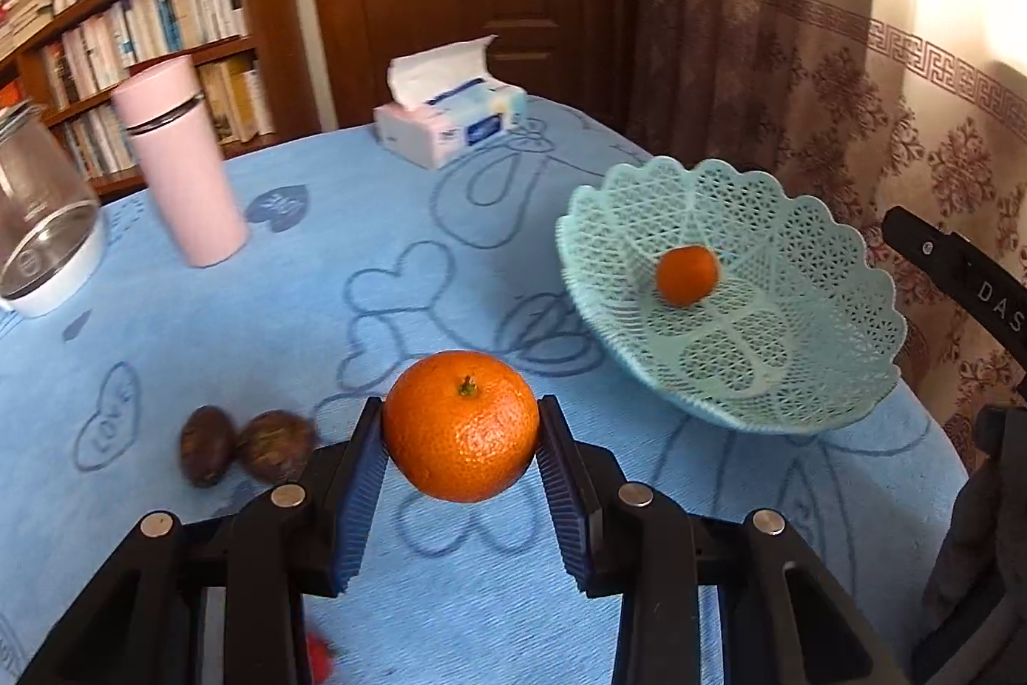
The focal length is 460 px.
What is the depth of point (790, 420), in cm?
17.2
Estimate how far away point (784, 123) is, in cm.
64.8
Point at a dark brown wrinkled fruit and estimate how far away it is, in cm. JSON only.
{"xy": [208, 433], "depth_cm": 18.7}
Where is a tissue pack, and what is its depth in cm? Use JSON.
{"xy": [451, 106], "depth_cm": 39.4}
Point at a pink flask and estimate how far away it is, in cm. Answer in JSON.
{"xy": [163, 112], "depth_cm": 24.2}
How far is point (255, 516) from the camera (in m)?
0.068
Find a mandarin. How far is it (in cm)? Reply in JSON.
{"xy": [459, 413], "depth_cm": 9.9}
